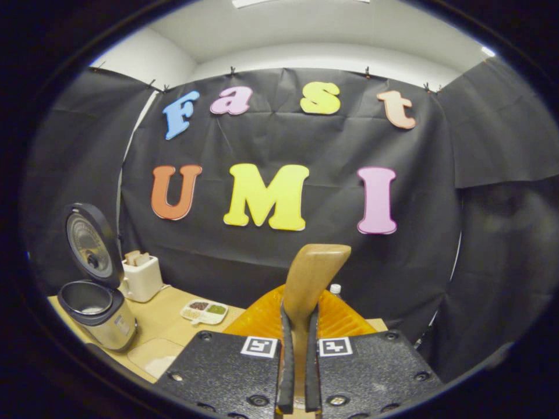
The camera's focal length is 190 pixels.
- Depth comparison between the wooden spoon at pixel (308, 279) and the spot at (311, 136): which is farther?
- The farther one is the spot at (311, 136).
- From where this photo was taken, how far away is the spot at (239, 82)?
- The camera is 84.9 cm from the spot at (239, 82).
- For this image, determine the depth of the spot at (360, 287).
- Close to 69.4 cm.
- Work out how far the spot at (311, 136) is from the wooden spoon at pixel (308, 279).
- The distance is about 82.1 cm.
